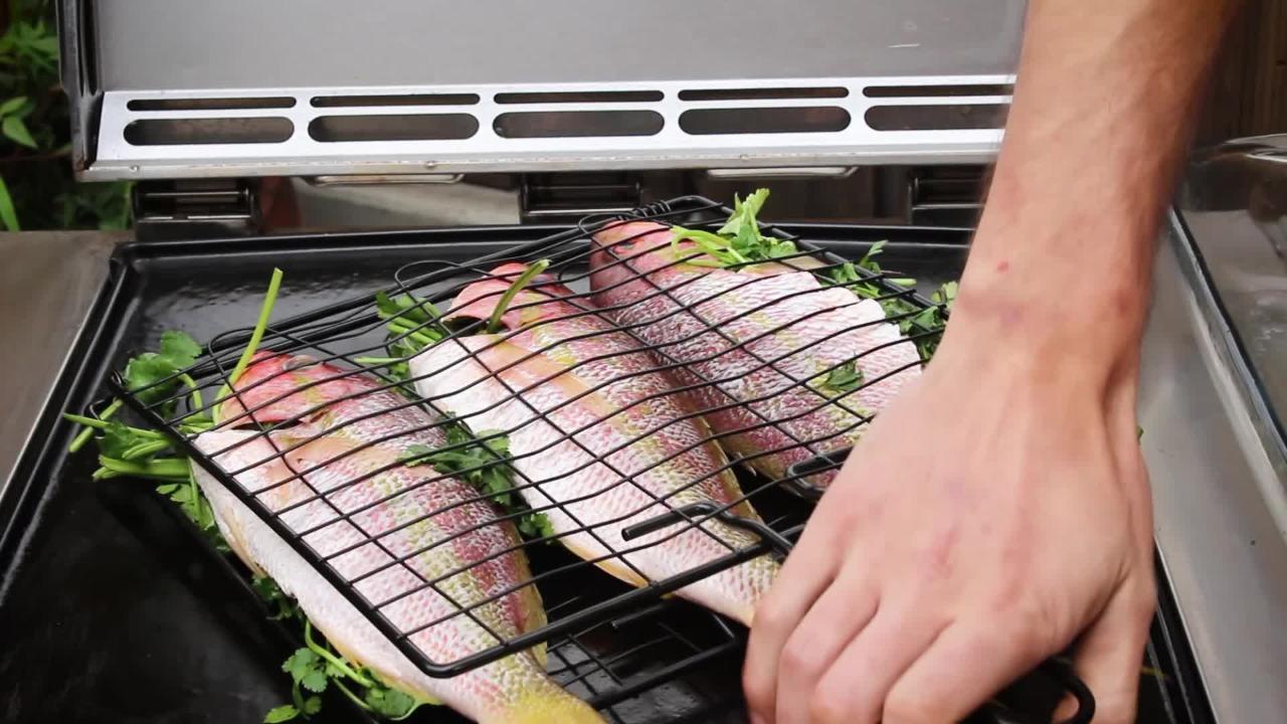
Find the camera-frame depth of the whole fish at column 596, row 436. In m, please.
0.626 meters

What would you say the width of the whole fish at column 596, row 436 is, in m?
0.065 meters

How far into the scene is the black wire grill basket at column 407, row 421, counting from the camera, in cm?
64.1 centimeters

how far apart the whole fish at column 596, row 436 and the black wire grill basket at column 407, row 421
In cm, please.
6.9 centimeters

